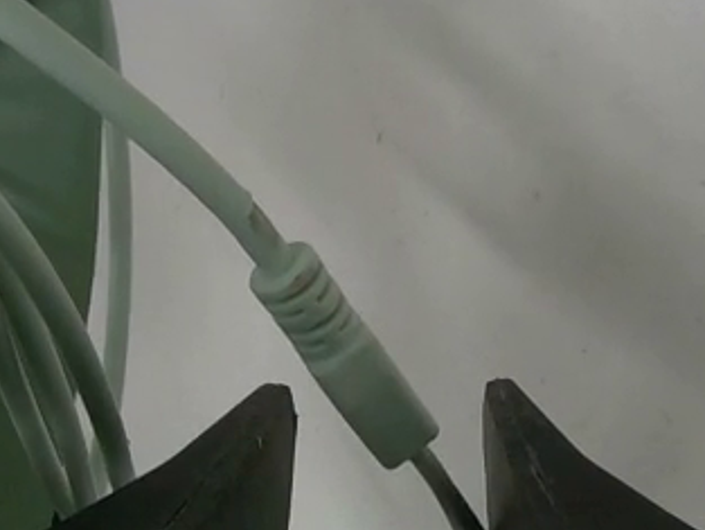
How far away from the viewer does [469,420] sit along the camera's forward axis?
295 mm

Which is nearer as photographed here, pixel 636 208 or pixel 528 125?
pixel 636 208

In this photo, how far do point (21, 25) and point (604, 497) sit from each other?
0.098 meters

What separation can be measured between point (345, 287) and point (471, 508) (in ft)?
0.334

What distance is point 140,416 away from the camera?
50.0 cm

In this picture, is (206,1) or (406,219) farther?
(206,1)

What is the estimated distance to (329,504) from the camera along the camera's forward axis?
0.359 m

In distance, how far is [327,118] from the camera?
1.177 feet

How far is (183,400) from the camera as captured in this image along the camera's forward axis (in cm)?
46.0

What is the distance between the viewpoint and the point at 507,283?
0.282m

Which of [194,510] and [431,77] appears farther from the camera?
[431,77]

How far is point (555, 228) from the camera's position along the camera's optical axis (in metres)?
0.266

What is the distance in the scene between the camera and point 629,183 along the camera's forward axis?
244mm

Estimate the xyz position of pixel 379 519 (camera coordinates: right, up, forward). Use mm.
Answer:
(11, -96, 334)

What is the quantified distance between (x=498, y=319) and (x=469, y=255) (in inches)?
0.96

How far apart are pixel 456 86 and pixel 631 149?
0.076 meters

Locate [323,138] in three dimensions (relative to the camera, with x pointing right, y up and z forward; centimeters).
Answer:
(-1.1, 5.1, 36.2)
